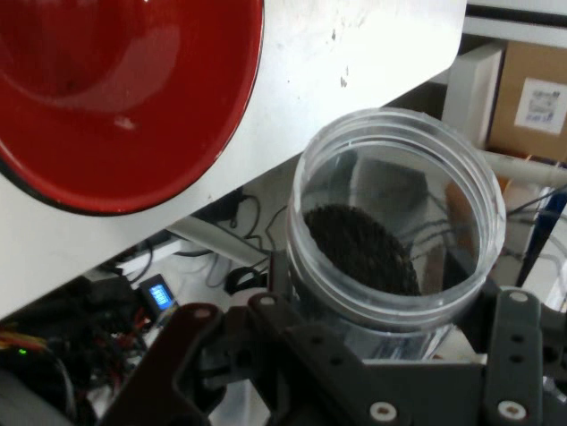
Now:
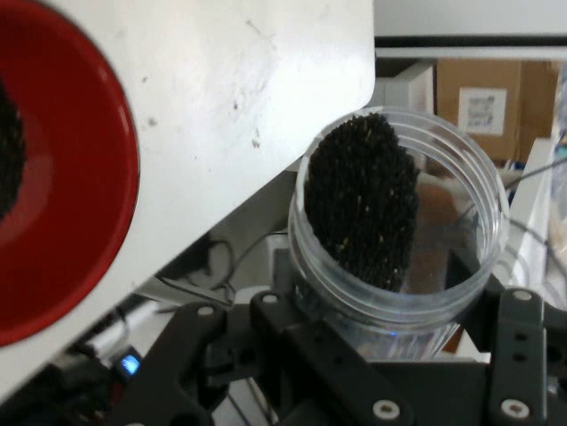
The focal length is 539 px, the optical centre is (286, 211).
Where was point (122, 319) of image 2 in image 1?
[150, 252]
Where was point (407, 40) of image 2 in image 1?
[494, 13]
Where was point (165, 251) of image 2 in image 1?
[244, 173]
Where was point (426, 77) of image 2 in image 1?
[493, 61]
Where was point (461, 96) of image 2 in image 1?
[526, 86]
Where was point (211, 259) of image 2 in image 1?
[239, 213]
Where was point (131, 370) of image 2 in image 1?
[159, 302]
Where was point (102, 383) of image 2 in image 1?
[128, 304]
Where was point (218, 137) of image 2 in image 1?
[312, 65]
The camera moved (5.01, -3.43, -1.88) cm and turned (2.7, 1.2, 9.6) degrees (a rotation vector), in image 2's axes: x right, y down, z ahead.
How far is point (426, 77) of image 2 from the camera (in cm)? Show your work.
In image 1: (493, 61)
Lens distortion: small
With the camera's turn undone = (493, 61) rotated by (-2.7, -1.2, -9.6) degrees = (452, 58)
Disparity in x = 452 - 426 = 26 px
Pixels from centre = 452 - 286 = 166 px
Depth = (focal length * move right - pixels from centre * move ahead) / disparity = (539 * 5.01 - 166 * (-1.88)) / 26 = (2700.39 - (-312.08)) / 26 = 3012.47 / 26 = 115.9 cm
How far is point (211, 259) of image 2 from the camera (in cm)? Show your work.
In image 1: (239, 213)
Lens distortion: small
With the camera's turn undone = (239, 213) rotated by (-2.7, -1.2, -9.6) degrees = (231, 247)
Disparity in x = 231 - 211 = 20 px
Pixels from centre = 231 - 286 = -55 px
Depth = (focal length * move right - pixels from centre * move ahead) / disparity = (539 * 5.01 - (-55) * (-1.88)) / 20 = (2700.39 - 103.4) / 20 = 2596.99 / 20 = 129.8 cm
